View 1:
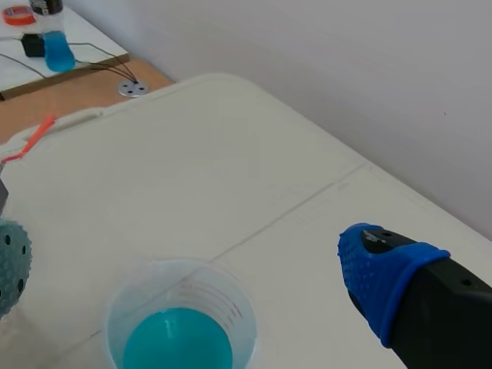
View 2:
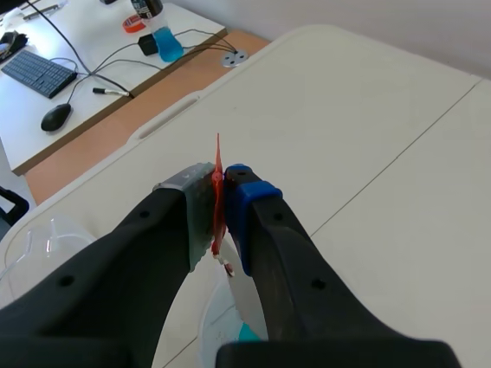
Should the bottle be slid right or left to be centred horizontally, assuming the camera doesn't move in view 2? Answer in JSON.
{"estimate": "right"}
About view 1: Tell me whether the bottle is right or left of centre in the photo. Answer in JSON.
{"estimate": "left"}
